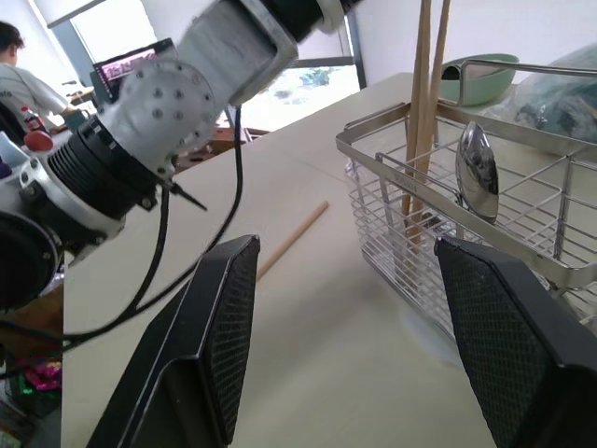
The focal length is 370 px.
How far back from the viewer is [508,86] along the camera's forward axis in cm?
63.8

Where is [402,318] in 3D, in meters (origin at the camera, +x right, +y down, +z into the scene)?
(0.092, 0.080, 0.308)

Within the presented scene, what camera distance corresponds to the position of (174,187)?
0.257 metres

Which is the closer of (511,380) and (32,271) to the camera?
(511,380)

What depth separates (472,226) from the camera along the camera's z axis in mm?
183

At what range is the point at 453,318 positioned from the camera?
9.2 centimetres

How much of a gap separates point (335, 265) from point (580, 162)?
0.226 meters

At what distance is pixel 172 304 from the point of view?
0.067 metres

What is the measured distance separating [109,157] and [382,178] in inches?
6.79

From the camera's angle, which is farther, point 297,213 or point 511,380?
point 297,213

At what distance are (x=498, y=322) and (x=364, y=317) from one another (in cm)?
25.9

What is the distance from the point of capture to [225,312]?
69 mm

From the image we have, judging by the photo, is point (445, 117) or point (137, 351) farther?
point (445, 117)

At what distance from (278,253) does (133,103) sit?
253 mm

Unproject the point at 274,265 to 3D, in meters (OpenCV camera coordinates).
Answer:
(-0.020, 0.047, 0.412)

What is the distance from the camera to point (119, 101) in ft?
0.699

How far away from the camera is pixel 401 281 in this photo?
1.075 feet

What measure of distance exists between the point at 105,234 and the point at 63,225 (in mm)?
24

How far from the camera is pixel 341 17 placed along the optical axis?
0.712 ft

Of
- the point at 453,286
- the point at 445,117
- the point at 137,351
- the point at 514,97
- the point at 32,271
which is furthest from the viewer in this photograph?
the point at 514,97

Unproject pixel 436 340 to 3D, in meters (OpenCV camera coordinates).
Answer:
(0.110, 0.090, 0.282)

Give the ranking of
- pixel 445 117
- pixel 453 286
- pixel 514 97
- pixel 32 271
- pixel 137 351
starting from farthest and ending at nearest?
pixel 514 97 → pixel 445 117 → pixel 32 271 → pixel 453 286 → pixel 137 351

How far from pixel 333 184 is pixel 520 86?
0.286m
